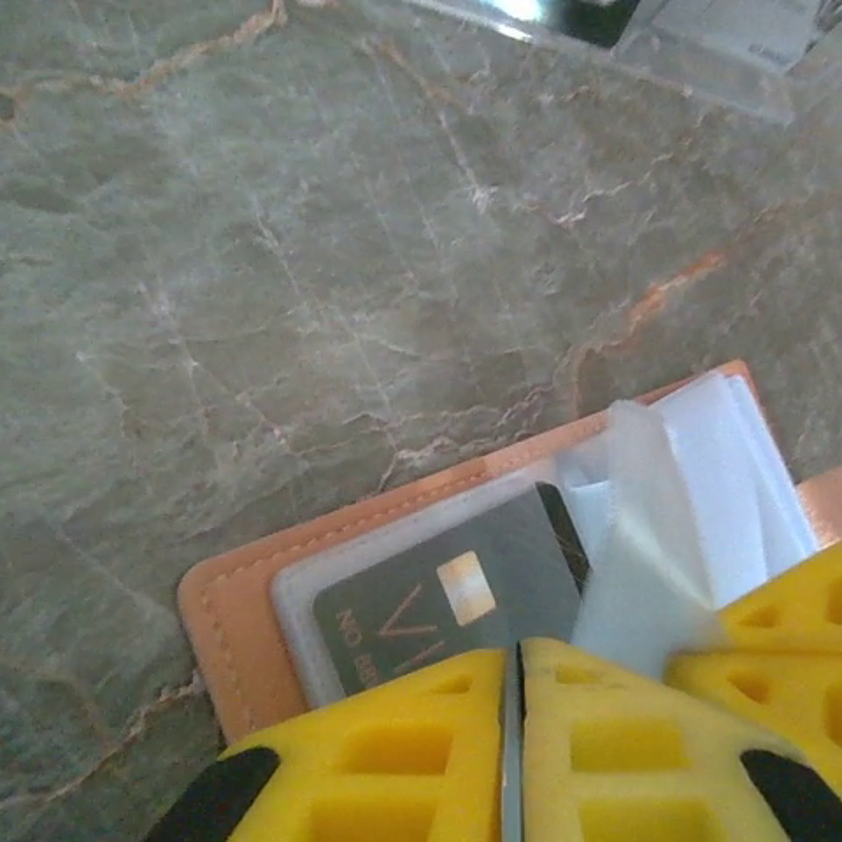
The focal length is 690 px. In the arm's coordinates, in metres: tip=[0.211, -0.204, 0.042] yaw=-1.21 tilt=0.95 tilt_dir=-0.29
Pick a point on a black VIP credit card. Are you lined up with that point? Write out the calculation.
Black VIP credit card: at (499, 579)
Where the gripper would land if it went straight down: (399, 663)
Offset right in the picture ≈ 0.019 m
Offset up in the picture ≈ 0.014 m
Picture right, in the arm's axes = (cos(yaw), sin(yaw)) = (cos(-1.21), sin(-1.21)) = (0.353, -0.936)
Picture up, in the arm's axes = (-sin(yaw), cos(yaw)) = (0.936, 0.353)
Move = offset right * picture right + offset up * picture up = 0.019 * (0.353, -0.936) + 0.014 * (0.936, 0.353) = (0.020, -0.013) m
Goal = tip + move = (0.211, -0.204) + (0.020, -0.013) = (0.231, -0.217) m
Distance to move = sqrt(0.020^2 + (-0.013)^2) = 0.024 m
Lined up (within 0.02 m)? 0.024 >= 0.02, so no
